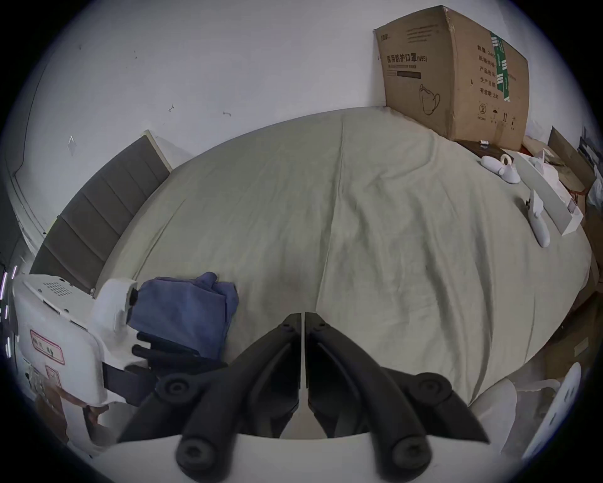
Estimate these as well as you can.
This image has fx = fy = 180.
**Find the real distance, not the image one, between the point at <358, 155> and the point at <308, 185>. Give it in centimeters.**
16.4

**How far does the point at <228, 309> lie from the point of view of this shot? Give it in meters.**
0.216

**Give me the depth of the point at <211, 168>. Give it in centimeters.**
64.0

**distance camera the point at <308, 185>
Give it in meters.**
0.360

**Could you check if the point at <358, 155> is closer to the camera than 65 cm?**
yes

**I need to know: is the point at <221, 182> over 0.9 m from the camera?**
no

